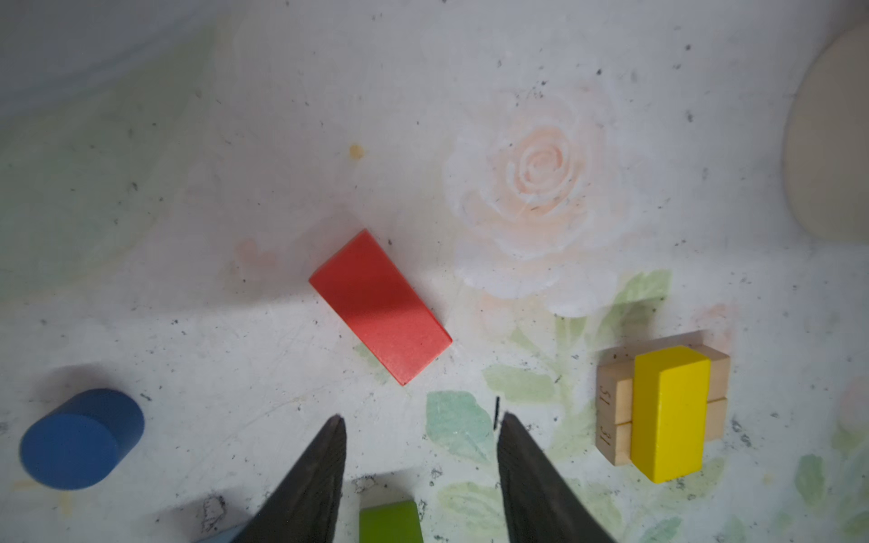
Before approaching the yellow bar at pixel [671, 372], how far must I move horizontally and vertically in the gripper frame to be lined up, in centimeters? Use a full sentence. The sideways and vertical offset from the gripper's axis to the yellow bar at pixel [671, 372] is 12 centimeters right and 2 centimeters down.
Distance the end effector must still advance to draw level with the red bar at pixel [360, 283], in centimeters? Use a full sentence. The approach depth from the fingertips to the red bar at pixel [360, 283] is about 5 centimeters.
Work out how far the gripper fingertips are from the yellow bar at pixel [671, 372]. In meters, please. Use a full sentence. From the fingertips, the distance to the yellow bar at pixel [671, 372] comes to 0.13 meters.
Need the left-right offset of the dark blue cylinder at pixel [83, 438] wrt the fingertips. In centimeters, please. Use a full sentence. The lateral offset of the dark blue cylinder at pixel [83, 438] from the gripper fingertips is 12 centimeters left.
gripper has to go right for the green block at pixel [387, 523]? nope
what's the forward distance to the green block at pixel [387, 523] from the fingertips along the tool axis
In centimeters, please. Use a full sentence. The along-axis distance from the fingertips to the green block at pixel [387, 523] works out to 2 centimeters.
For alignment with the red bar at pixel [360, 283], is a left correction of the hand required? yep
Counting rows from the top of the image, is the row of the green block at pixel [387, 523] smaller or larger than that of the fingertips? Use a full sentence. The row number is larger for the green block at pixel [387, 523].
